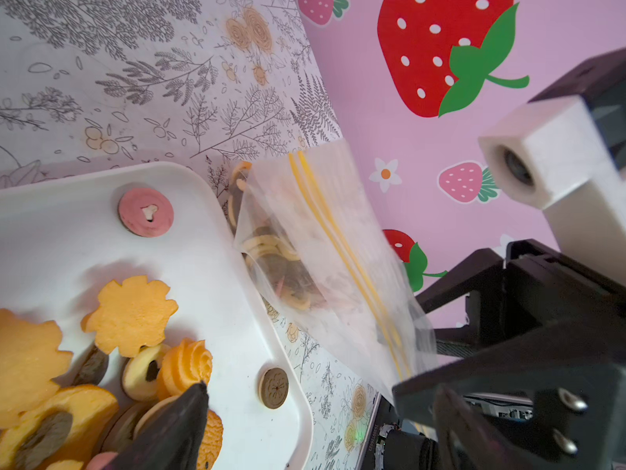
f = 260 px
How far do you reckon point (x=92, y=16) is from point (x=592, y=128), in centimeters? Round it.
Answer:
It comes to 27 cm.
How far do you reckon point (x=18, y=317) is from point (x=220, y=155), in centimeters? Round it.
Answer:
It comes to 16 cm.
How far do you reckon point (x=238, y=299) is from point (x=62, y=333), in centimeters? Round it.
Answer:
It comes to 11 cm.
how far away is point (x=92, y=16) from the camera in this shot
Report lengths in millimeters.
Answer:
Roughly 179 mm from the viewpoint.
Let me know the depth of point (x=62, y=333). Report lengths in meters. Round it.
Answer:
I'd say 0.13 m.
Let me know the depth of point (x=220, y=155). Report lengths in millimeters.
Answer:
It's roughly 238 mm from the lens.
